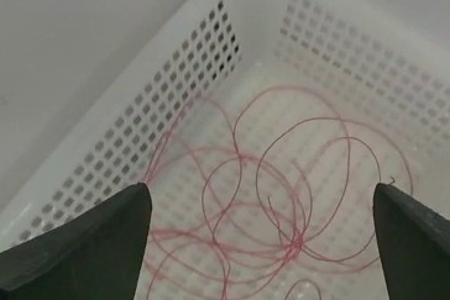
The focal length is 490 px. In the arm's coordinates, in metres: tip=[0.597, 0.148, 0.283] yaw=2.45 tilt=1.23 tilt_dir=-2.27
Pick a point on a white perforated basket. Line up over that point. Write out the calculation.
White perforated basket: pixel (266, 24)
Spot straight below the gripper: (237, 270)
Error right in the image ≈ 0.022 m
Error up in the image ≈ 0.200 m
Image right, in the arm's axes = (cos(yaw), sin(yaw)) = (cos(2.45), sin(2.45)) = (-0.770, 0.638)
Image up, in the arm's axes = (-sin(yaw), cos(yaw)) = (-0.638, -0.770)
Move = error right * image right + error up * image up = 0.022 * (-0.770, 0.638) + 0.200 * (-0.638, -0.770) = (-0.145, -0.140) m
Target = tip + move = (0.597, 0.148) + (-0.145, -0.140) = (0.452, 0.008) m
Distance to move = sqrt((-0.145)^2 + (-0.140)^2) = 0.202 m
Lined up to begin with (within 0.02 m)? 0.202 >= 0.02, so no
